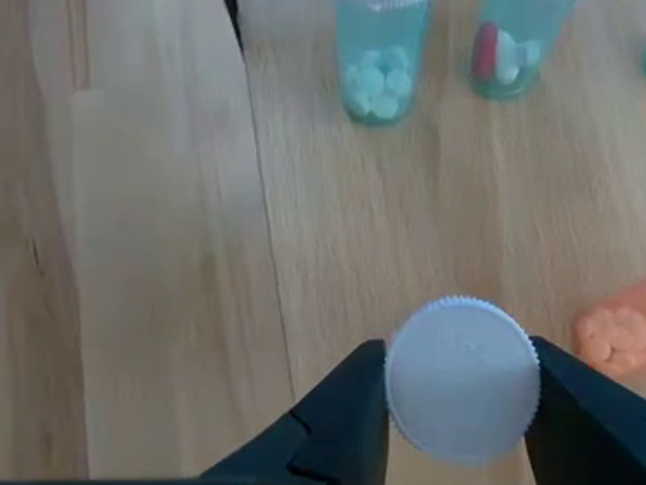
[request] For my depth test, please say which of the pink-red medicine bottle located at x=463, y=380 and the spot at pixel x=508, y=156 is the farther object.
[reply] the spot at pixel x=508, y=156
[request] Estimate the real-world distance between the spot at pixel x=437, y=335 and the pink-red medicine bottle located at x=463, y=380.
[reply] ~0.9 cm
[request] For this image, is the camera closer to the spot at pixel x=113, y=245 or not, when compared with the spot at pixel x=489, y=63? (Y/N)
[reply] N
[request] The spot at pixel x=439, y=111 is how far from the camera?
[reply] ~17.4 cm
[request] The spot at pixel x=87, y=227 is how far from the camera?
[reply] ~32.7 cm
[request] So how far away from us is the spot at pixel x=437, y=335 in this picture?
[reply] ~9.2 cm
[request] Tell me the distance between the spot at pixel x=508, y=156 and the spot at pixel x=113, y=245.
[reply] ~23.2 cm
